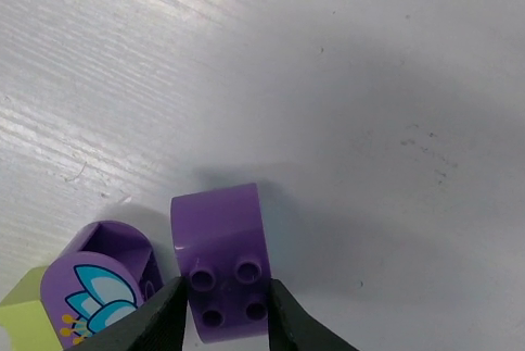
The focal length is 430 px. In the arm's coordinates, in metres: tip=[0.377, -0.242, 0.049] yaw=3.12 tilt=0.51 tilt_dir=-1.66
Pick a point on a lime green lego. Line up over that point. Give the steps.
Lime green lego: at (21, 314)
Going straight down, the gripper lands at: (225, 285)
Error right in the image ≈ -0.080 m
Error up in the image ≈ -0.018 m
Image right, in the arm's axes = (cos(yaw), sin(yaw)) = (cos(3.12), sin(3.12)) = (-1.000, 0.022)
Image up, in the arm's axes = (-sin(yaw), cos(yaw)) = (-0.022, -1.000)
Move = error right * image right + error up * image up = -0.080 * (-1.000, 0.022) + (-0.018) * (-0.022, -1.000) = (0.080, 0.016) m
Goal = tip + move = (0.377, -0.242) + (0.080, 0.016) = (0.457, -0.226) m
Distance to move = sqrt(0.080^2 + 0.016^2) = 0.082 m
Lined up before moving (within 0.02 m)? 0.082 >= 0.02, so no
